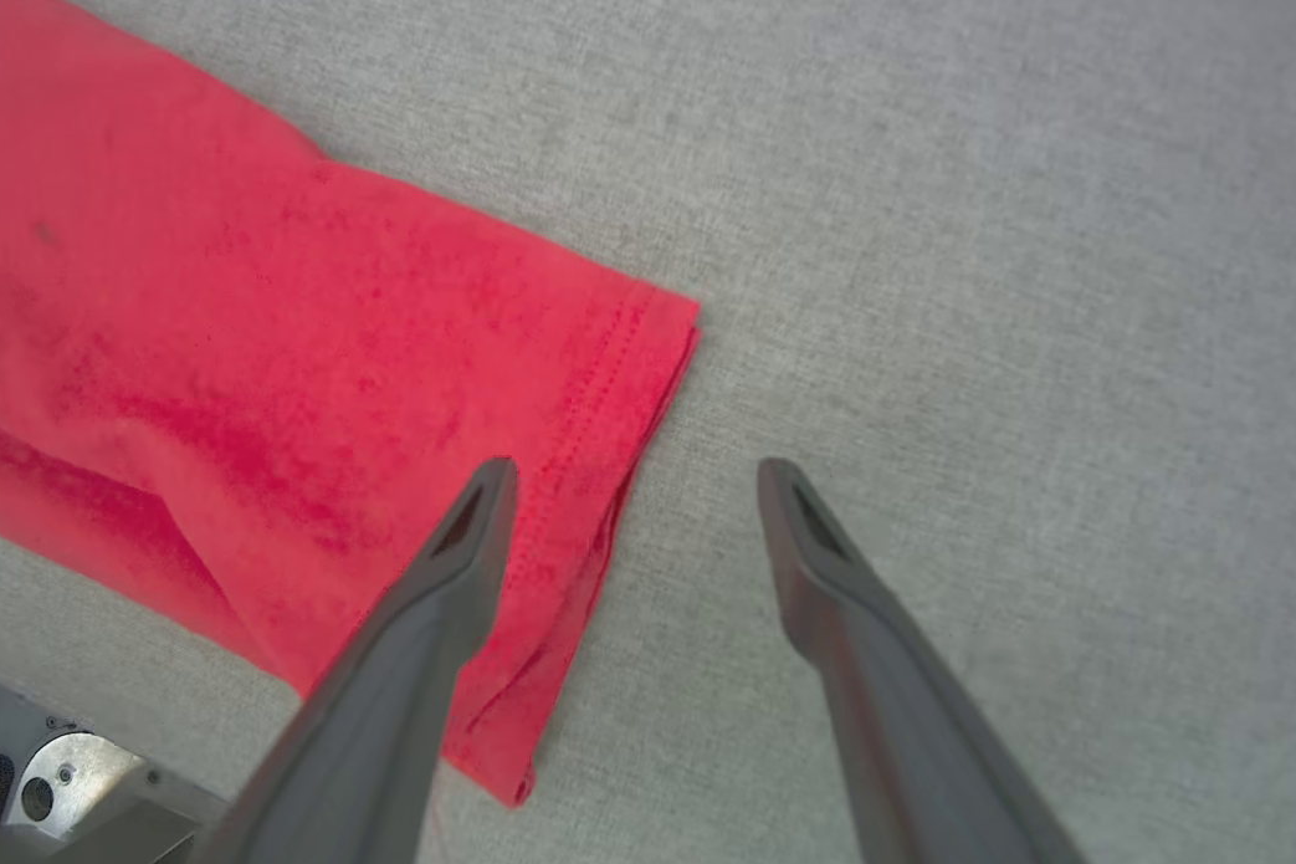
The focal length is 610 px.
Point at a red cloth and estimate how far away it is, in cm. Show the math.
Position in the image: (198, 346)
Edge pixels: (95, 578), (305, 139)
Size in pixels = sqrt((305 - 95)^2 + (578 - 139)^2) = 487 px
Real size ≈ 12.8 cm
Distance from the camera = focal length * real size / size in pixels = 610 * 12.8 / 487 = 16.0 cm
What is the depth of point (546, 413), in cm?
14.9
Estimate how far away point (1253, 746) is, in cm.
14.2
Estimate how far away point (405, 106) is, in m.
0.156
